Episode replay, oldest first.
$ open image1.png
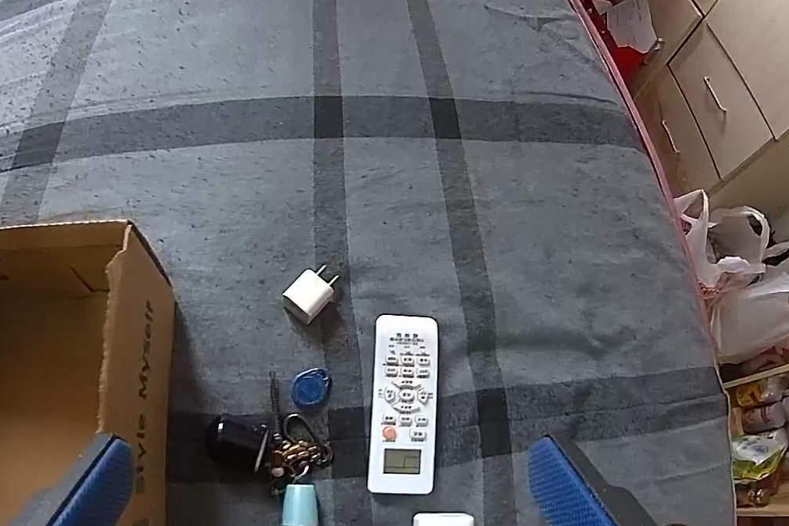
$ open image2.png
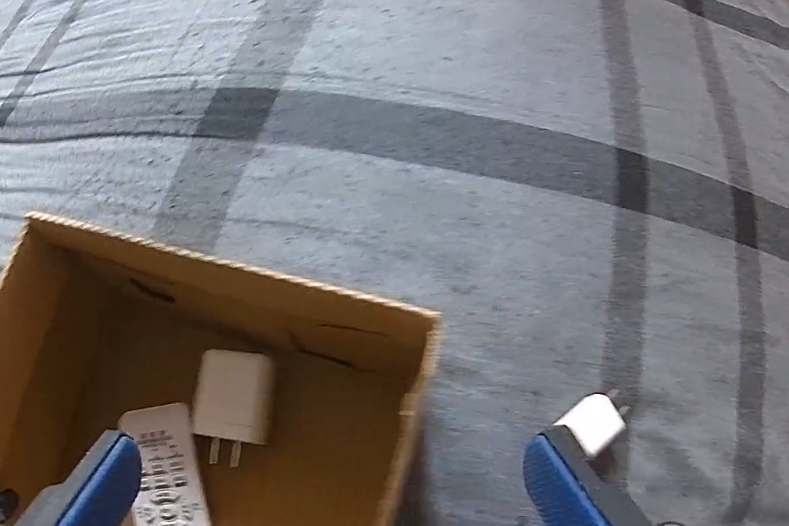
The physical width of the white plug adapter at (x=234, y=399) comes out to 4.6cm.
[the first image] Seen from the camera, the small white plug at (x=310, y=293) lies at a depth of 36.5cm.
